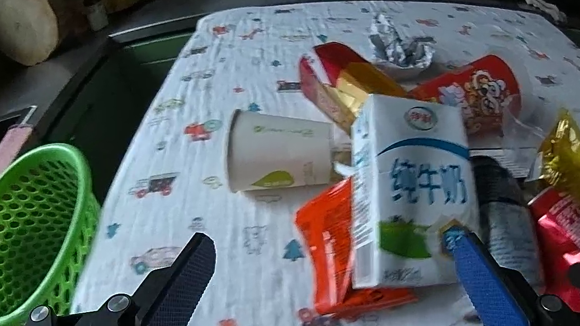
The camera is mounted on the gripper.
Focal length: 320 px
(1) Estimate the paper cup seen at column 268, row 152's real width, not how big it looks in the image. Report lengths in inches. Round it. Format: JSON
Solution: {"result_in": 2}
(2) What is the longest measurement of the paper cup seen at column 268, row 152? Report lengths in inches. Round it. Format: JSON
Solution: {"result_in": 3}
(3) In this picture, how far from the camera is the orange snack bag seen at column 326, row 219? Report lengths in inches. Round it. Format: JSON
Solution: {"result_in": 8}
